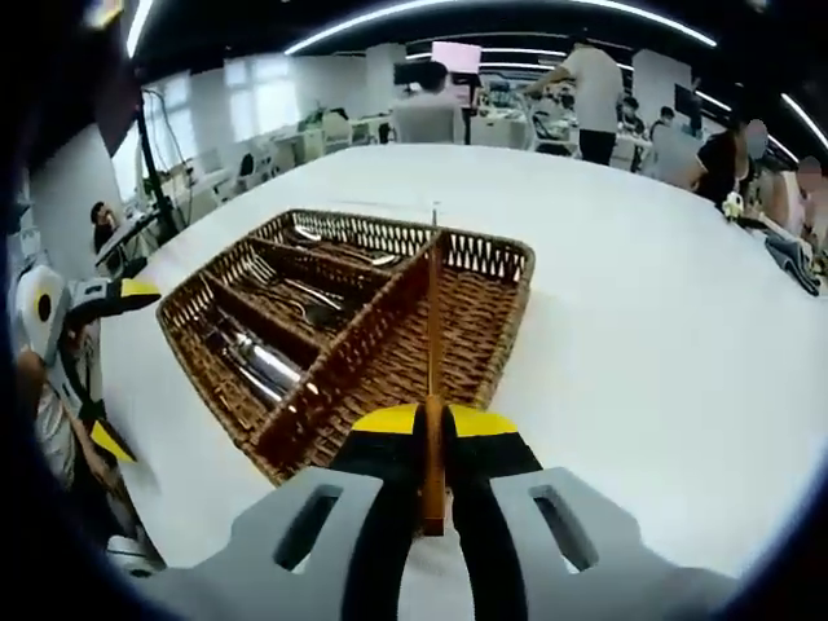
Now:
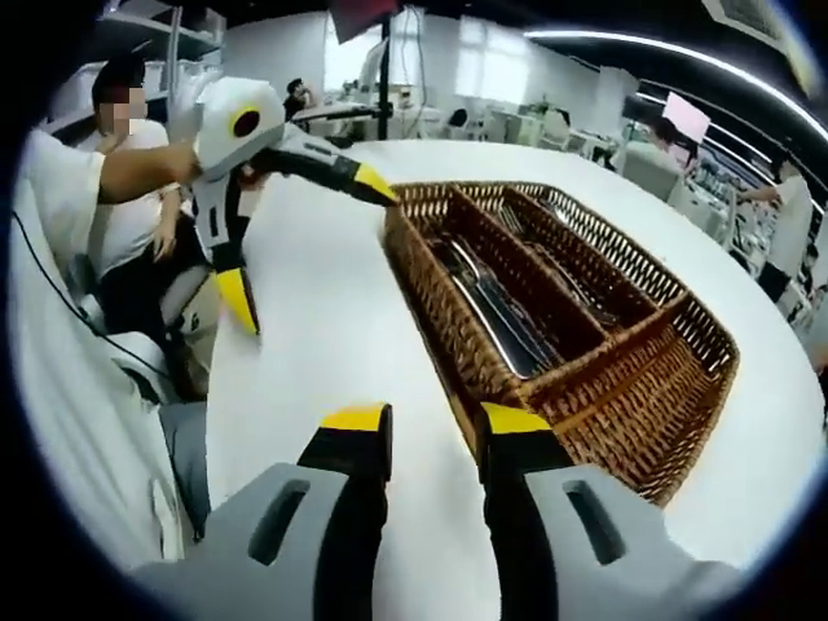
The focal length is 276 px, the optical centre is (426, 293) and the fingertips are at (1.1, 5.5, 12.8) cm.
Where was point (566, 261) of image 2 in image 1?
[316, 279]
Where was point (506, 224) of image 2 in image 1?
[259, 276]
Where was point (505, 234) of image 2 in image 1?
[236, 297]
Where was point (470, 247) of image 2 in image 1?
[236, 319]
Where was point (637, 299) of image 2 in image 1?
[374, 280]
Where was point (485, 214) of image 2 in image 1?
[225, 287]
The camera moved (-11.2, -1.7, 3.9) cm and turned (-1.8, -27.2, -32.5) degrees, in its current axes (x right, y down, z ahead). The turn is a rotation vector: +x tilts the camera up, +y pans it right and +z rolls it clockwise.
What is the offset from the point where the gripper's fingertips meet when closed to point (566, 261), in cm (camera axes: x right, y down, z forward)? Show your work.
Match in image 1: (316, 279)
Lens distortion: too large to triangulate
Depth: about 28.0 cm
Right of the camera: about 15.7 cm
Down from the camera: about -3.6 cm
From the fingertips = (right, down, depth) - fingertips = (15.7, -3.6, 28.0) - (1.1, 5.5, 12.8) = (14.6, -9.1, 15.2) cm
If I closed now, would that point be between the fingertips? no
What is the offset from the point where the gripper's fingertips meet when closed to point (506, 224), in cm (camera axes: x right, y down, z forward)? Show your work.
Match in image 1: (259, 276)
Lens distortion: too large to triangulate
Depth: about 33.4 cm
Right of the camera: about 10.2 cm
Down from the camera: about -8.8 cm
From the fingertips = (right, down, depth) - fingertips = (10.2, -8.8, 33.4) - (1.1, 5.5, 12.8) = (9.1, -14.3, 20.6) cm
If I closed now, would that point be between the fingertips? no
